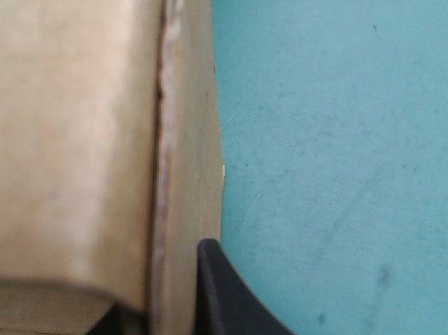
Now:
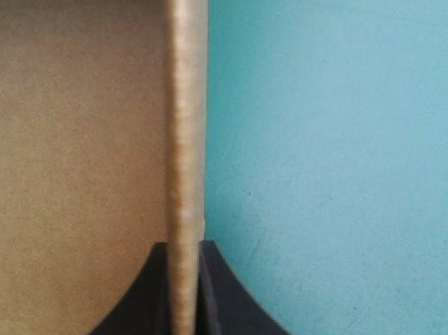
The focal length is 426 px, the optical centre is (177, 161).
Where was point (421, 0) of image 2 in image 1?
out of view
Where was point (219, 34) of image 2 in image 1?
out of view
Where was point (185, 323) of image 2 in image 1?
moved
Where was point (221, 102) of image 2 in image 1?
out of view
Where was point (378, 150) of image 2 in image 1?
out of view
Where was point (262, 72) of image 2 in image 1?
out of view
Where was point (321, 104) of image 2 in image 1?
out of view
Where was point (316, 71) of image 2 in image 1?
out of view
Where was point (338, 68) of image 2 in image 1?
out of view
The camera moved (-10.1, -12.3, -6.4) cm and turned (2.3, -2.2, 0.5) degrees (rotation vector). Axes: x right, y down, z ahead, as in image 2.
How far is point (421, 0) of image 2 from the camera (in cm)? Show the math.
Match in image 1: out of view, so can't triangulate
Depth by eye ≈ 38.4 cm
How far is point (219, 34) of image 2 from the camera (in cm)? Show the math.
Match in image 1: out of view, so can't triangulate
Depth by eye ≈ 40.8 cm
